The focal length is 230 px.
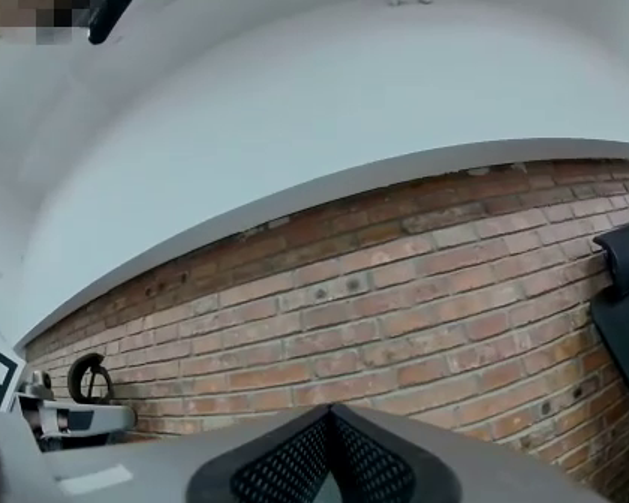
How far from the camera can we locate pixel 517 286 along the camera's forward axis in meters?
0.41

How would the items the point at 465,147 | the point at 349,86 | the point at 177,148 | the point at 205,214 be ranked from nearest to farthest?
the point at 465,147
the point at 205,214
the point at 349,86
the point at 177,148

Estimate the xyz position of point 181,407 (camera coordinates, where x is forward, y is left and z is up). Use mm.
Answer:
(522, 408, -440)

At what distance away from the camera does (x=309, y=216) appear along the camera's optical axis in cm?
64.3

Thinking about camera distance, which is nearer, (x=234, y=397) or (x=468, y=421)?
(x=468, y=421)

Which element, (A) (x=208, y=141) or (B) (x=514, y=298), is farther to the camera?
(A) (x=208, y=141)

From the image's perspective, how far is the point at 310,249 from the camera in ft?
1.97

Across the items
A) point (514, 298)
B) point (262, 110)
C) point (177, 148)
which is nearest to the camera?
point (514, 298)

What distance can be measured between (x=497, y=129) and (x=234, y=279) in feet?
2.65

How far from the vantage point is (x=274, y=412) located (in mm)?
453

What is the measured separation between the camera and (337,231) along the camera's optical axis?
59.9 centimetres

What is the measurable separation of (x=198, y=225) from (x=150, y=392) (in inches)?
22.48

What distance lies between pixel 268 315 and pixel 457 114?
71.6 centimetres

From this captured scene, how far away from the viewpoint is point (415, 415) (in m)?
0.37

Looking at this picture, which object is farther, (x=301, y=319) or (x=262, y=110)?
(x=262, y=110)

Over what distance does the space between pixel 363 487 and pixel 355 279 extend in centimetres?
48.2

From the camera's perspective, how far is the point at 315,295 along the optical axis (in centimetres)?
54.7

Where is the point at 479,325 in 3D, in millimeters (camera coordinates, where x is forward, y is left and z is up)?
(407, -369, -153)

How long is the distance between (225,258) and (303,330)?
334 millimetres

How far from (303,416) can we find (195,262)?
2.402ft

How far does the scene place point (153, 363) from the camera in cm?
61.1

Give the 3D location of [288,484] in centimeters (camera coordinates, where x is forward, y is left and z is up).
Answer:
(5.9, 1.3, -8.8)

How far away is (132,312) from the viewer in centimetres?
72.5
